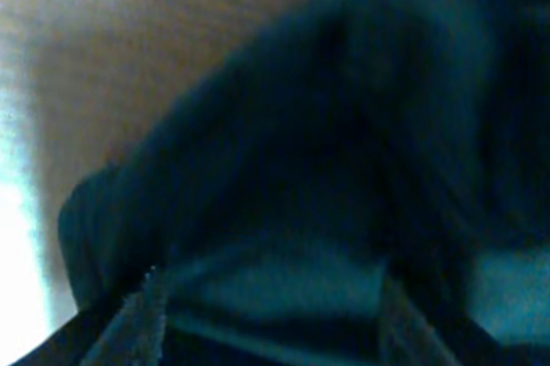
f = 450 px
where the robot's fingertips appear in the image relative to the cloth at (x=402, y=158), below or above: below
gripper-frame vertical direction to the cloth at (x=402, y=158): up
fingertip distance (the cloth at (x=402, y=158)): 0.042 m
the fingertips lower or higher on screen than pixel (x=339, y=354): higher
